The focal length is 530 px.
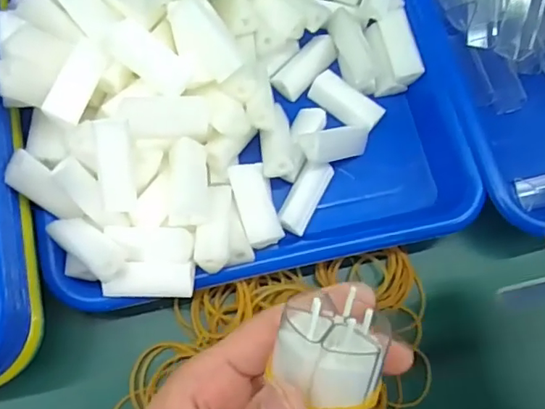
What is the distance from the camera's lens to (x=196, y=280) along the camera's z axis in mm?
271

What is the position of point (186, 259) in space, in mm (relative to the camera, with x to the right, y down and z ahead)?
(-43, 27, 260)

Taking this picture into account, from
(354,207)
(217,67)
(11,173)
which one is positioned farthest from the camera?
(354,207)

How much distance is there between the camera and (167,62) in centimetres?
28.5

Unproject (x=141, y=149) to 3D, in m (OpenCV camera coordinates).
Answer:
(-0.067, -0.028, 0.268)

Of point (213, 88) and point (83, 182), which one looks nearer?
point (83, 182)

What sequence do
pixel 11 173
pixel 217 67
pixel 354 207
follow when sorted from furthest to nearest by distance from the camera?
pixel 354 207, pixel 217 67, pixel 11 173

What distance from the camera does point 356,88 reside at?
0.325m

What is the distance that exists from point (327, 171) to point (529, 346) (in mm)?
169

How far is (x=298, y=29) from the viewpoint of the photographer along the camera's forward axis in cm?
31.6

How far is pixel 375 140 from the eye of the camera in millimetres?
330

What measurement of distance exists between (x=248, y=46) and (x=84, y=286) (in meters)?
0.162

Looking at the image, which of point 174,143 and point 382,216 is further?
point 382,216

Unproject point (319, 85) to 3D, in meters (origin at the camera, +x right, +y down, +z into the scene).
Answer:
(0.029, -0.073, 0.325)

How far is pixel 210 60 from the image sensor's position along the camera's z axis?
0.285 metres

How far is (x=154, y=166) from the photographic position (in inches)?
10.65

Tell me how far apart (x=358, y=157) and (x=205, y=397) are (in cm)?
18.0

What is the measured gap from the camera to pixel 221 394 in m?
0.204

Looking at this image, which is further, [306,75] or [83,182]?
[306,75]

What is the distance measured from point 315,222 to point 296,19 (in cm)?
12.1

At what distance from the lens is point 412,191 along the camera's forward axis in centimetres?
31.6

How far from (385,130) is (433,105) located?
0.104ft

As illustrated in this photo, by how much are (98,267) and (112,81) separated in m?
0.102
